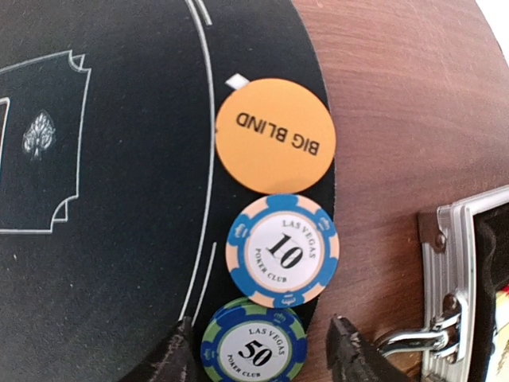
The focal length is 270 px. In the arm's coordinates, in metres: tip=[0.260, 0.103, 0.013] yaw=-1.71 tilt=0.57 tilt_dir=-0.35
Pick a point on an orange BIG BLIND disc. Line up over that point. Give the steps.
Orange BIG BLIND disc: at (274, 135)
Going straight down, the gripper lands at: (262, 333)
Error right in the image: about 0.005 m
Error up in the image: about 0.076 m
Image right, in the arm's axes = (cos(yaw), sin(yaw)) = (cos(-1.71), sin(-1.71)) = (-0.139, -0.990)
Image up, in the arm's axes = (-sin(yaw), cos(yaw)) = (0.990, -0.139)
Move = error right * image right + error up * image up = 0.005 * (-0.139, -0.990) + 0.076 * (0.990, -0.139) = (0.075, -0.016) m
Target = tip + move = (0.260, 0.103) + (0.075, -0.016) = (0.335, 0.087) m
Distance to move = sqrt(0.075^2 + (-0.016)^2) = 0.077 m
Lined up before the move (within 0.02 m)? 0.077 >= 0.02, so no
